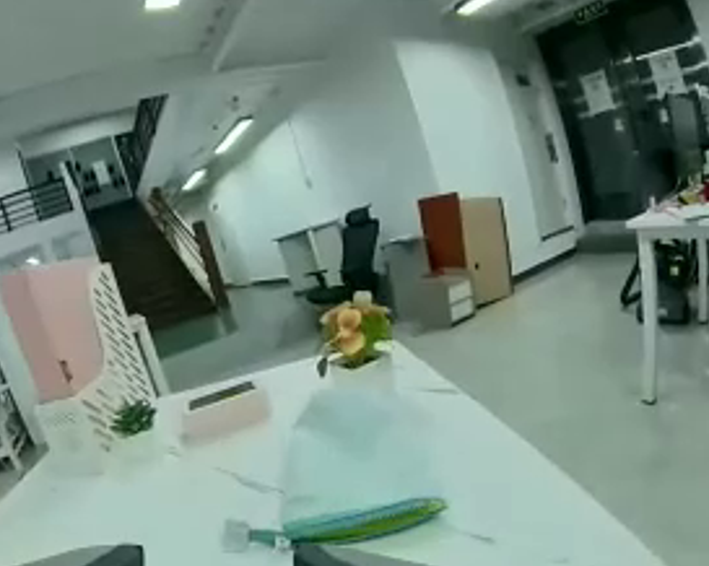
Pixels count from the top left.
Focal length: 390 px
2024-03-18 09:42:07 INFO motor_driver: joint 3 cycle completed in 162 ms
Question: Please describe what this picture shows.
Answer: The picture shows a white table holding potted plants, a pink box and a blue-green item, in an office-like room with a staircase, a black office chair and other furniture in the background.

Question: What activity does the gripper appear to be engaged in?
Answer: Handling items on a tabletop

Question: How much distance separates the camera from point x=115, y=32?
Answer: about 2.36 m

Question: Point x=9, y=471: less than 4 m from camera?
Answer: yep

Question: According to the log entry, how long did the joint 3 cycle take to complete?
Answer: The joint 3 cycle took 162 ms to complete.

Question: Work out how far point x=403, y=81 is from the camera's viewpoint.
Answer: about 3.42 m

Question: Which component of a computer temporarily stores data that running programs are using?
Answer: Random-access memory (RAM)

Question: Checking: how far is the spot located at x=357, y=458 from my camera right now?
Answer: about 0.37 m

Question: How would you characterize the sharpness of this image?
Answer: Rather soft and slightly blurry

